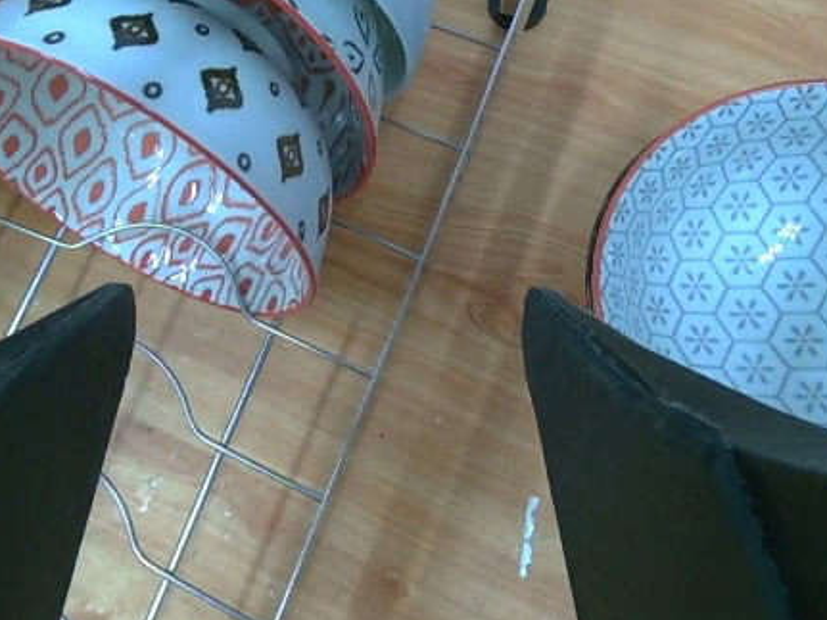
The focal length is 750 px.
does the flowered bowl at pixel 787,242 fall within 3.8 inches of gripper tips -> No.
